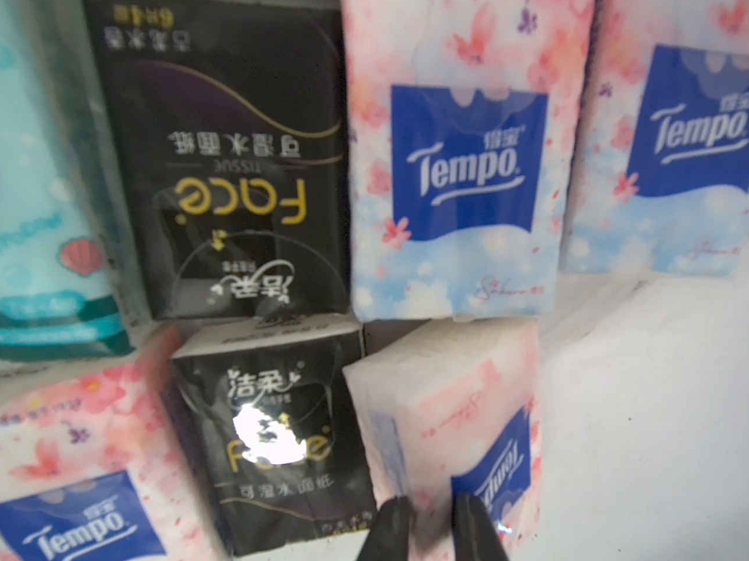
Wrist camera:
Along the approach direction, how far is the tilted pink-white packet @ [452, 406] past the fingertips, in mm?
7 mm along the approach axis.
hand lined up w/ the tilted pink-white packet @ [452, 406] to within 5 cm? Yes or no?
Yes.
